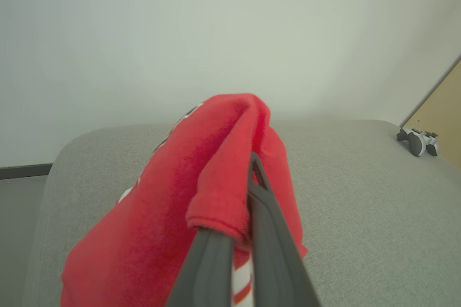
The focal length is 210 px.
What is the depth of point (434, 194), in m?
0.500
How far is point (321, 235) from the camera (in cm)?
33.0
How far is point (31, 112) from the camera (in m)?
0.562
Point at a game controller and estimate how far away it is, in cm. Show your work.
Location: (417, 141)
Opposite edges: (397, 140), (437, 145)
Size in the image = sqrt((437 - 397)^2 + (145 - 140)^2) = 40 px
Actual size: about 11.5 cm
Depth = focal length * actual size / size in the image = 210 * 11.5 / 40 = 60.4 cm
